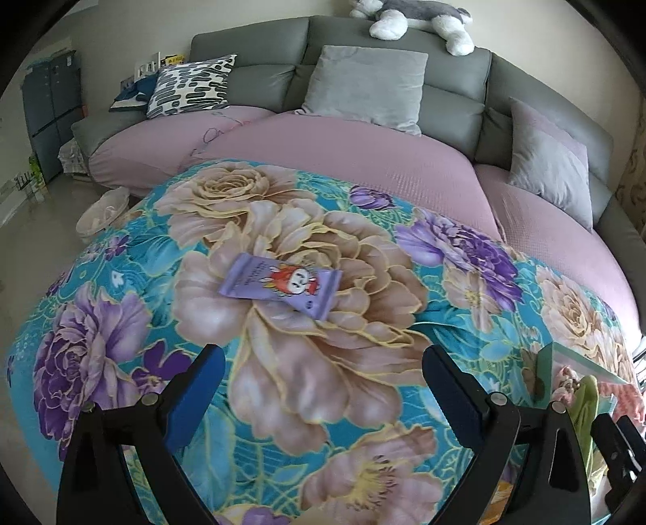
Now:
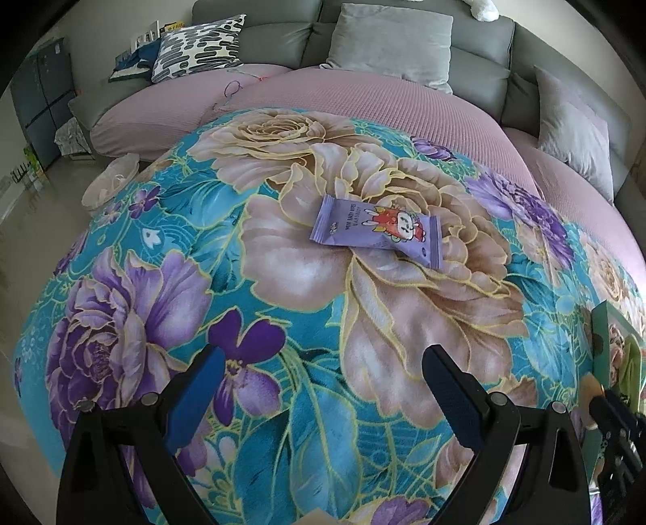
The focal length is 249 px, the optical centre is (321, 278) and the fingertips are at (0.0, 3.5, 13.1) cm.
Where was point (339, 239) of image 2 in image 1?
[239, 293]
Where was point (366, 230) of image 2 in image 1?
[259, 286]
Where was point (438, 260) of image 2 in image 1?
[323, 312]
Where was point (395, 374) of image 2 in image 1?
[272, 405]
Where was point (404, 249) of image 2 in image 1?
[290, 303]
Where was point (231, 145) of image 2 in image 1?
[186, 201]
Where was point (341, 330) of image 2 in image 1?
[233, 365]
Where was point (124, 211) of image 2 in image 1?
[102, 252]
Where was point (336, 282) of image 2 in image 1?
[236, 327]
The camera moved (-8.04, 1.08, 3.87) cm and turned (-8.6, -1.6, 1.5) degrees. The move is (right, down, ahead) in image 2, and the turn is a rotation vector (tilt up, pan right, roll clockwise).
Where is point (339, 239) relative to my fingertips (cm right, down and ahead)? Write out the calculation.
Match in image 1: (239, 293)
Lens distortion: small
With the camera's turn undone = (239, 293) rotated by (8.6, 1.6, -1.5) degrees = (246, 258)
Disparity in x = 246 − 339 = -93 px
Pixels from centre = 246 − 321 = -75 px
Depth = (focal length × move right − pixels from centre × move ahead) / disparity = (249 × (-8.04) − (-75) × 3.87) / (-93) = (-2001.96 − (-290.25)) / (-93) = -1711.71 / (-93) = 18.4 cm
Right of the camera = (x − centre x) × depth / focal length = (339 − 321) × 18.4 / 249 = 1.3 cm
Down from the camera = (y − centre y) × depth / focal length = (239 − 278) × 18.4 / 249 = -2.9 cm
From the fingertips = (right, down, depth) − fingertips = (1.3, -2.9, 18.4) − (0.0, 3.5, 13.1) = (1.3, -6.4, 5.3) cm
Between the fingers? no
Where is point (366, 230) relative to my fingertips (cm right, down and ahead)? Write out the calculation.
Match in image 1: (259, 286)
Lens distortion: small
With the camera's turn undone = (259, 286) rotated by (8.6, 1.6, -1.5) degrees = (266, 250)
Disparity in x = 266 − 366 = -100 px
Pixels from centre = 266 − 321 = -55 px
Depth = (focal length × move right − pixels from centre × move ahead) / disparity = (249 × (-8.04) − (-55) × 3.87) / (-100) = (-2001.96 − (-212.85)) / (-100) = -1789.11 / (-100) = 17.9 cm
Right of the camera = (x − centre x) × depth / focal length = (366 − 321) × 17.9 / 249 = 3.2 cm
Down from the camera = (y − centre y) × depth / focal length = (230 − 278) × 17.9 / 249 = -3.5 cm
From the fingertips = (right, down, depth) − fingertips = (3.2, -3.5, 17.9) − (0.0, 3.5, 13.1) = (3.2, -7.0, 4.8) cm
Between the fingers? no
